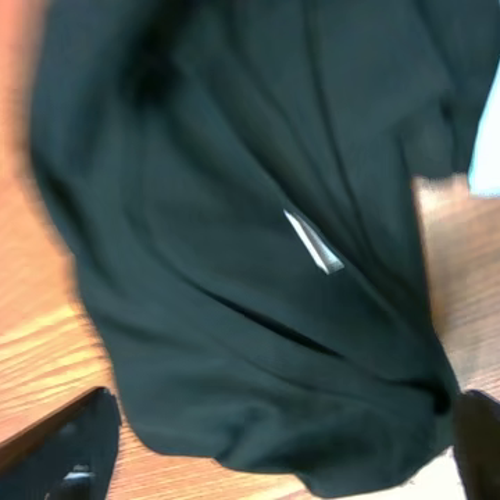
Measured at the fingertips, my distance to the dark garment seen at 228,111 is 16.0 cm.
